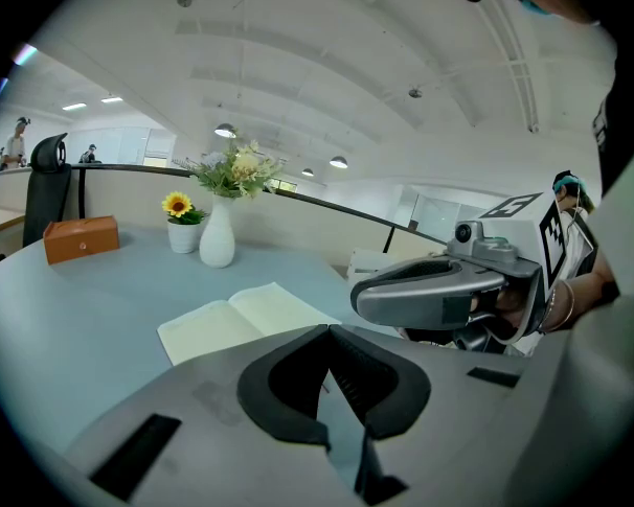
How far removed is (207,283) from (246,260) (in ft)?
0.596

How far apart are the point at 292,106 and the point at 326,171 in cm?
237.8

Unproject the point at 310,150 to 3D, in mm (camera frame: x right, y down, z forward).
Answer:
(-243, -3322, 4516)

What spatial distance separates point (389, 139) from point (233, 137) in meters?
4.810

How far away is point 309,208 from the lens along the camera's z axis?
2.441 ft

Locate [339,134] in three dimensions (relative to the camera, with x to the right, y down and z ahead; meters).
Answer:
(0.603, -3.338, 3.746)

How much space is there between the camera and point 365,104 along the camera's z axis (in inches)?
102.69

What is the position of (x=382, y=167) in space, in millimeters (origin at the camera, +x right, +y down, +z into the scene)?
(1900, -2513, 4055)

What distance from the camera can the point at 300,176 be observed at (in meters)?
4.941

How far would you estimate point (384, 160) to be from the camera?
3928 mm

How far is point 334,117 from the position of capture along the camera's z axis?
3.210m

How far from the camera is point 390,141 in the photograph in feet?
11.817

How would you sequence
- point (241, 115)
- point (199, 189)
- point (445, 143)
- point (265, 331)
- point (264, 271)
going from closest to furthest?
1. point (265, 331)
2. point (264, 271)
3. point (199, 189)
4. point (445, 143)
5. point (241, 115)

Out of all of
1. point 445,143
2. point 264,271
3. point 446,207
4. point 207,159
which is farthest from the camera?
point 446,207

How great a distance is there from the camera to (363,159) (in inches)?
176.19

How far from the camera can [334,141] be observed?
4058mm

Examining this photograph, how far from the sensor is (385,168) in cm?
399.3

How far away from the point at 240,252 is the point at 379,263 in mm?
680

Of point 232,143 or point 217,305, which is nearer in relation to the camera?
point 217,305

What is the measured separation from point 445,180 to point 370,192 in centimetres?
215.0

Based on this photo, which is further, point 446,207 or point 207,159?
point 446,207

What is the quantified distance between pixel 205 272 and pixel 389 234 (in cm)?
102.6

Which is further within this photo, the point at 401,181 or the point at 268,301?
the point at 401,181
